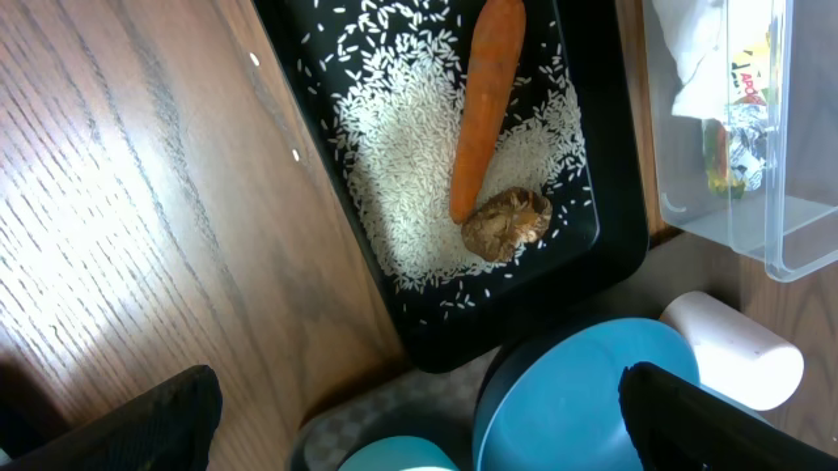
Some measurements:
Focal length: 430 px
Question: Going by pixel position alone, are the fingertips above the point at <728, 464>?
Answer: Yes.

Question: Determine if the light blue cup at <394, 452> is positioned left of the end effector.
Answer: Yes

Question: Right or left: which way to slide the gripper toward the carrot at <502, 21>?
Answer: Compared with the jaws, the carrot at <502, 21> is off to the right.

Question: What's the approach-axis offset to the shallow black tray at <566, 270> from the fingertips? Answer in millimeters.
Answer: The forward distance from the fingertips along the gripper's axis to the shallow black tray at <566, 270> is 212 millimeters.

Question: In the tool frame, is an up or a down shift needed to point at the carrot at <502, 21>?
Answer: For pointing at the carrot at <502, 21>, the required vertical shift in the gripper's frame is up.

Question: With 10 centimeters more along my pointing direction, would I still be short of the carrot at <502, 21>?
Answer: Yes

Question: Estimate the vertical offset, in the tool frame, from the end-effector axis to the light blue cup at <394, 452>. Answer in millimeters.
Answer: The up/down move of the end effector in its own frame that lines it up with the light blue cup at <394, 452> is 197 millimeters down.

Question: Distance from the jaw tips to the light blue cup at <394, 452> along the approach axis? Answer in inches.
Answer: The axial distance from the jaws to the light blue cup at <394, 452> is 5.2 inches.

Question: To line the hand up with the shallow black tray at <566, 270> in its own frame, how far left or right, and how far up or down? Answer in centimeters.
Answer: To line the gripper up with the shallow black tray at <566, 270> in its own frame, it should move 11.1 centimeters to the right and 9.5 centimeters down.

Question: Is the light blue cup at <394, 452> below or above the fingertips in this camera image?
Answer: The light blue cup at <394, 452> appears below the fingertips in the camera image.

